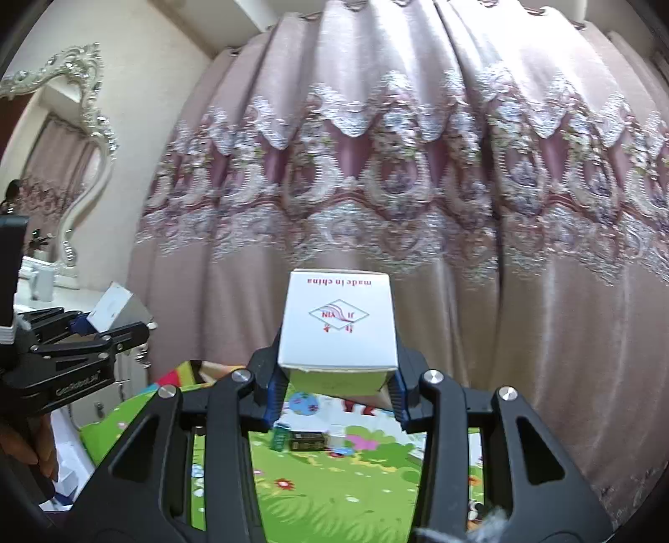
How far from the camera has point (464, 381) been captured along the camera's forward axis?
56.9 centimetres

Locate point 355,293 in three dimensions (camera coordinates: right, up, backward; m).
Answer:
(0.006, -0.012, -0.093)

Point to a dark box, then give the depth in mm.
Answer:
(307, 440), 476 mm

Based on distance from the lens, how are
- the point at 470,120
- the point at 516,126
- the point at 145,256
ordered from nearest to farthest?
the point at 516,126 < the point at 470,120 < the point at 145,256

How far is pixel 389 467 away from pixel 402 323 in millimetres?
365

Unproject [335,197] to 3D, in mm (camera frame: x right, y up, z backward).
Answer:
(-7, 180, -719)

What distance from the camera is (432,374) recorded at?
7.6cm

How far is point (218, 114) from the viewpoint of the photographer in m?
0.86

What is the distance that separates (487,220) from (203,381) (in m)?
0.82

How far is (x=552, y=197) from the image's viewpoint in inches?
19.44

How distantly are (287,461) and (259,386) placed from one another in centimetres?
51.8

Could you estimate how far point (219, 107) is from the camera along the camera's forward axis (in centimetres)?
86.1

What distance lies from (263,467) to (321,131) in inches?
35.19

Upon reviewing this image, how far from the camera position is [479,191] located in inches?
21.70

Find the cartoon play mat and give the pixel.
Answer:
(334, 493)

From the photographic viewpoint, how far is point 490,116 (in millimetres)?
528

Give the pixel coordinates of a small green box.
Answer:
(279, 436)

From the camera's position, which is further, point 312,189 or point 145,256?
point 145,256

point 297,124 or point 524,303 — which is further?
point 297,124

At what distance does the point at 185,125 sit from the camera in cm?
95.4
